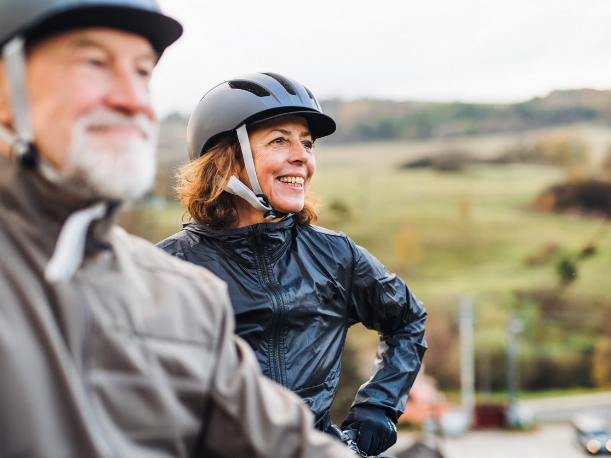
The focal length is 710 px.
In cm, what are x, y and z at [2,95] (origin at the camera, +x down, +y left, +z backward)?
(-37, 84, -197)

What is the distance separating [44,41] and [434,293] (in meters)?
74.8

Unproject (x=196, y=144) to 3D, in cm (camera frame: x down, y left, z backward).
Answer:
(-48, 62, -405)

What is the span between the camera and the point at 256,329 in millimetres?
3241

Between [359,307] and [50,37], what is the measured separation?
7.83ft

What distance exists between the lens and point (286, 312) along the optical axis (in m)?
3.34

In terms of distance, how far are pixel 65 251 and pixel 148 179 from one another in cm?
40

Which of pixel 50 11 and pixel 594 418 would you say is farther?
pixel 594 418

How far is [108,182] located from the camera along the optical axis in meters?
1.88

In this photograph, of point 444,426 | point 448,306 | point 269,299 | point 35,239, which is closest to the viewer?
point 35,239

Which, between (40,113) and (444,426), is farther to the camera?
(444,426)

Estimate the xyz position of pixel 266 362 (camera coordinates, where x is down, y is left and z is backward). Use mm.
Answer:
(615, 178, -3282)

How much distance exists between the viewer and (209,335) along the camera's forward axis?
2.06 metres

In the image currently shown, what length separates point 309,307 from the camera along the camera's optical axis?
3.46 metres

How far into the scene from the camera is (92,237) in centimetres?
189

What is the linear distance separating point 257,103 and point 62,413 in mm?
2407

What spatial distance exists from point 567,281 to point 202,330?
248 ft

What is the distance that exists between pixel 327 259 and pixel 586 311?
7273 centimetres

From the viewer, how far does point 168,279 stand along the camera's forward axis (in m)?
2.10

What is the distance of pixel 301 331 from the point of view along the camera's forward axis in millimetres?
3428

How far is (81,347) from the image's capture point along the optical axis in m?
1.76

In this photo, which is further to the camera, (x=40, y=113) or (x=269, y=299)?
(x=269, y=299)

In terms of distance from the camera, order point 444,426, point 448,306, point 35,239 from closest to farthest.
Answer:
point 35,239 → point 444,426 → point 448,306
